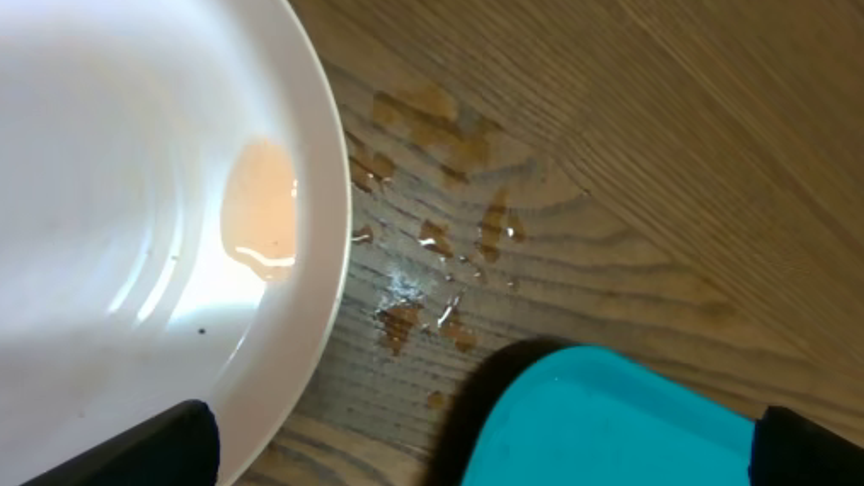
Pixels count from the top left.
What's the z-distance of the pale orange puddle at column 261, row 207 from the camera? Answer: 16.3 centimetres
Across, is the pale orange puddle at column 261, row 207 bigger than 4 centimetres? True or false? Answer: false
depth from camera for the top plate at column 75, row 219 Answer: 14.4 centimetres
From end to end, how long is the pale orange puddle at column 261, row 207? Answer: 4.0 centimetres
